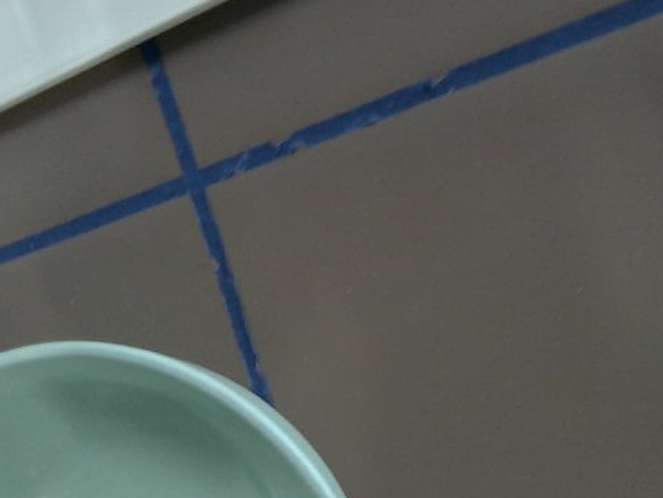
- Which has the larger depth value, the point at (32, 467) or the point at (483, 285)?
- the point at (483, 285)
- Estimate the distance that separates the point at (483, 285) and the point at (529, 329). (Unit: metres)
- 0.028 m
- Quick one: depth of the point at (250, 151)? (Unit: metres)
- 0.320 m
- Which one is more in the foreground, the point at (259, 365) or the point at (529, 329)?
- the point at (529, 329)
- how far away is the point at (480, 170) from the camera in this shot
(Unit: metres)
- 0.286 m
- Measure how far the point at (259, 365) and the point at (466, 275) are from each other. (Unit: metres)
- 0.117 m
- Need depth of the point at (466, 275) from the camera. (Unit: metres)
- 0.291 m
